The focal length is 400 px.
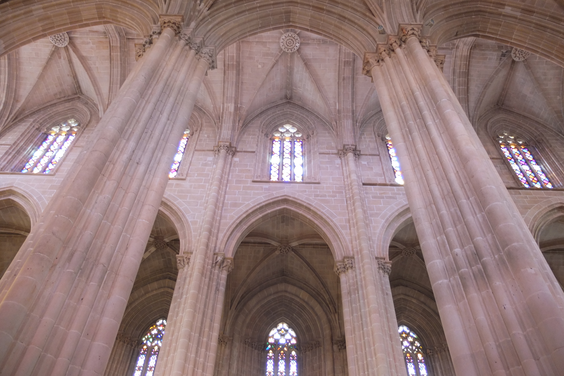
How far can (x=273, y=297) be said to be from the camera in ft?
51.3

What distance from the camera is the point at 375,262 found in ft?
35.5

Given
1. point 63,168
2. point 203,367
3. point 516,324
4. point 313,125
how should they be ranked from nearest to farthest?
point 516,324 → point 203,367 → point 63,168 → point 313,125

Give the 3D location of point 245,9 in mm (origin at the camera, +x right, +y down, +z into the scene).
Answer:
(-933, -4566, 10281)

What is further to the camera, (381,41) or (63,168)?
(63,168)

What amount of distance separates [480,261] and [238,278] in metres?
11.3

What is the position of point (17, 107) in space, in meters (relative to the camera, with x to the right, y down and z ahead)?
(-10.33, -3.15, 15.73)

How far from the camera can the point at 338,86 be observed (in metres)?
15.8

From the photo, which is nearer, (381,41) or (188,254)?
(381,41)

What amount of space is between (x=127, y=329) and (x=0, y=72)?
11.0 m

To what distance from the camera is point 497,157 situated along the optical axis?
14.7 m

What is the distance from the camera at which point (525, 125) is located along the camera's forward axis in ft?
53.6

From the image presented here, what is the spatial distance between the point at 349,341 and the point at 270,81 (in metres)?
10.4

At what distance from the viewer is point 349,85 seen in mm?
15719

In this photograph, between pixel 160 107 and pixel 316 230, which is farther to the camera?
pixel 316 230

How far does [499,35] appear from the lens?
988 centimetres

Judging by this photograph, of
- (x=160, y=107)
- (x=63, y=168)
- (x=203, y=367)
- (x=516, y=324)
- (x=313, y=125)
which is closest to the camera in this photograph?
(x=516, y=324)

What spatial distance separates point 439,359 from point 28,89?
18.7m

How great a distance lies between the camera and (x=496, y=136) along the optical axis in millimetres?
16062

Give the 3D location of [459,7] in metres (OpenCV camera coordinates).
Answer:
(4.29, -4.36, 9.70)

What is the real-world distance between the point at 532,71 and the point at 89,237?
16949 millimetres

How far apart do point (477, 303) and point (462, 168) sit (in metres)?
2.01

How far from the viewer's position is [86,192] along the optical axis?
16.4 feet
